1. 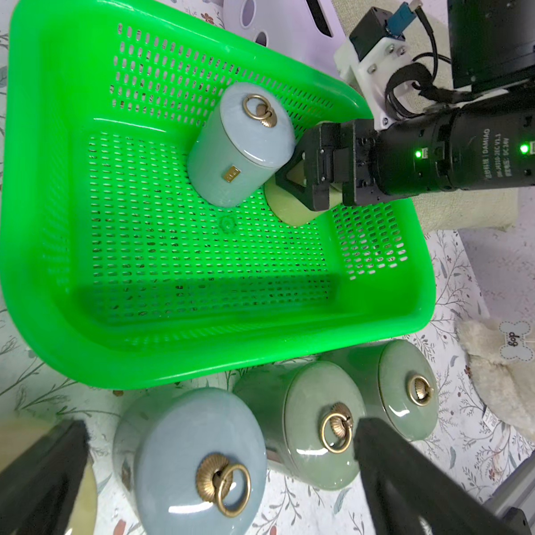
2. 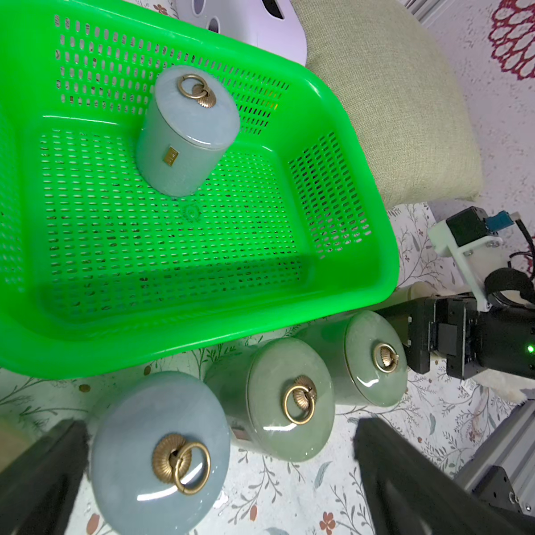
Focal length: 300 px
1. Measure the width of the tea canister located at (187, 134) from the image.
7.8 cm.
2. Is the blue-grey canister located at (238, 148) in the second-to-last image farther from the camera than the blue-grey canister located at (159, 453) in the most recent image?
Yep.
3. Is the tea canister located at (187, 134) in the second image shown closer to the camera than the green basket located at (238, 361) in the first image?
Nope.
